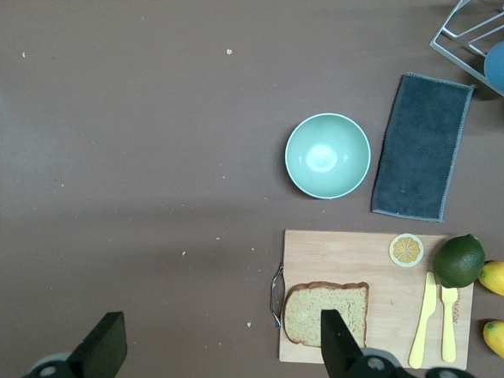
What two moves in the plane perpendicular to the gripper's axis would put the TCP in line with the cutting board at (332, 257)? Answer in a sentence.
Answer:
It's 16.2 cm right and 9.3 cm down in the gripper's frame.
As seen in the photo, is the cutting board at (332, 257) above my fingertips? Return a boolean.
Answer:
True.
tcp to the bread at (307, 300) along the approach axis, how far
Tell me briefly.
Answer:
37.1 cm in the pointing direction.
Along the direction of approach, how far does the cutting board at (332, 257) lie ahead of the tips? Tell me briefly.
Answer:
Approx. 39.2 cm.
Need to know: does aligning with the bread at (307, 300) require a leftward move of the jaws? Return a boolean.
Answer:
false
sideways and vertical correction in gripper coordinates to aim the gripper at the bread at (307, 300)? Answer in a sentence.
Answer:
To center the bread at (307, 300) on the tool axis, the gripper moves 11.7 cm right and 16.0 cm down.
